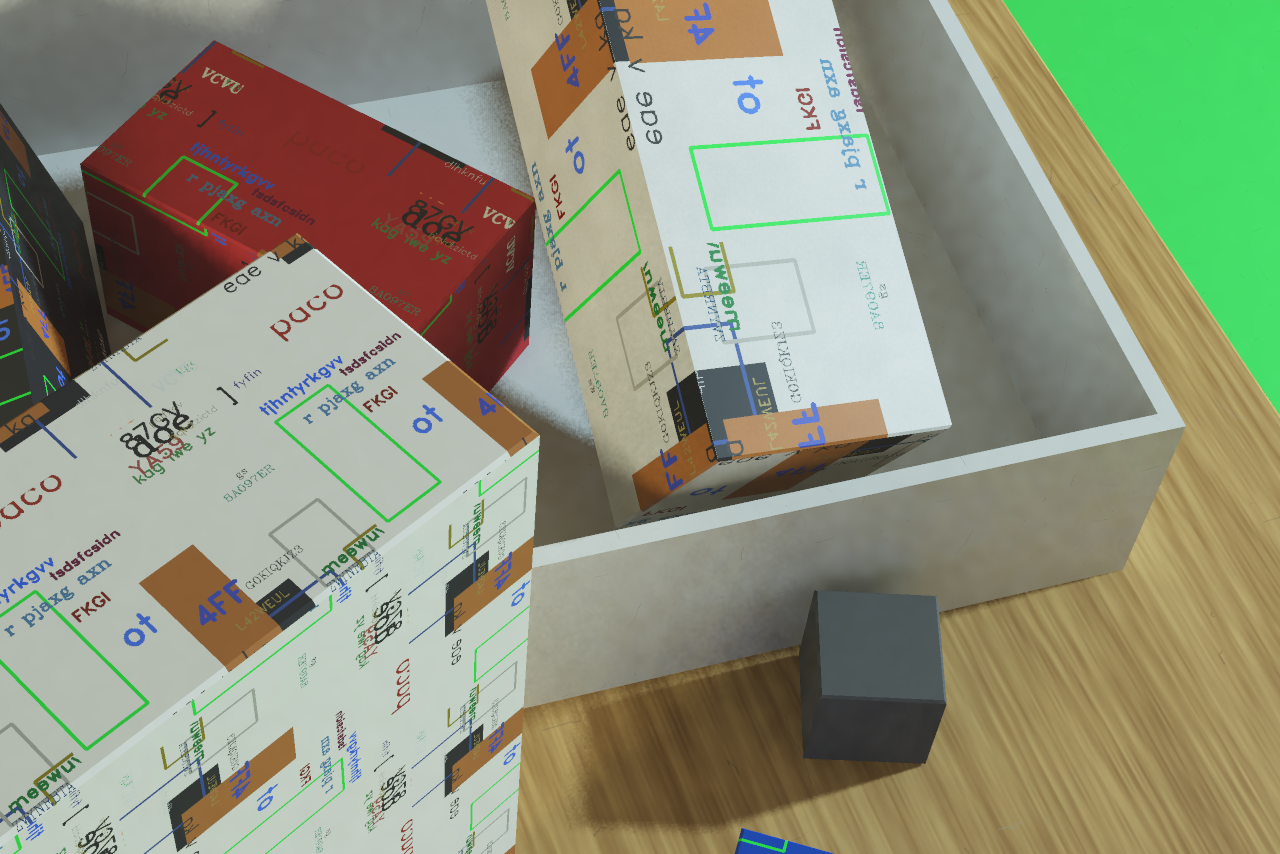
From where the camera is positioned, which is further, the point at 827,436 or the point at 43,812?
the point at 827,436

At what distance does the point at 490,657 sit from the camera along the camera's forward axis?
0.389 metres

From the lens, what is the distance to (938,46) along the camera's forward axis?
2.466ft

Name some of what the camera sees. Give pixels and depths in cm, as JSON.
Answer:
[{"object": "box", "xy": [318, 180], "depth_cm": 68.2}]

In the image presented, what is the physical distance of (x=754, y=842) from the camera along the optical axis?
561 mm

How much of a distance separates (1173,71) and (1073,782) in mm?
1524

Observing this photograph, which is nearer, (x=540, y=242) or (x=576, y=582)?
(x=576, y=582)

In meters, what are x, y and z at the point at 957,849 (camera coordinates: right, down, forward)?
(0.091, 0.122, 0.644)

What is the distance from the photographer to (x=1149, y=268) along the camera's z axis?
78.7 cm

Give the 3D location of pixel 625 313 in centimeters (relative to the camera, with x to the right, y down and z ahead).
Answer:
(-0.4, -3.2, 63.9)

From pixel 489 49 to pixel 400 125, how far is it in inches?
1.66

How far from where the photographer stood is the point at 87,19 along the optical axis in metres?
0.737

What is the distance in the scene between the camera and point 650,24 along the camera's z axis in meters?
0.635

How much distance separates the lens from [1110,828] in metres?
0.651

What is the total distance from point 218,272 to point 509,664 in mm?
315

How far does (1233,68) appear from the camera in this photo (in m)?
2.082

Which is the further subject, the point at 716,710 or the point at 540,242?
the point at 540,242

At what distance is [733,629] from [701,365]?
0.310 ft
